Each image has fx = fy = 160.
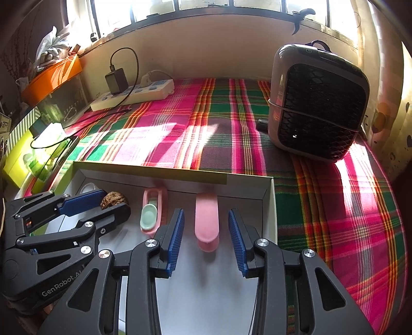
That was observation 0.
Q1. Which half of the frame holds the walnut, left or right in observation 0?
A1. left

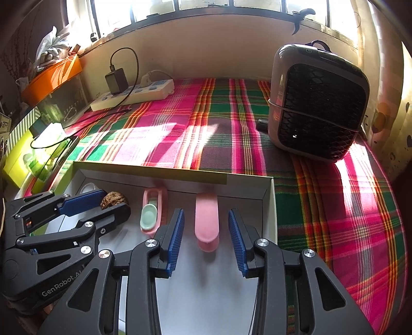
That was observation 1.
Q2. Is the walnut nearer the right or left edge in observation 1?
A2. left

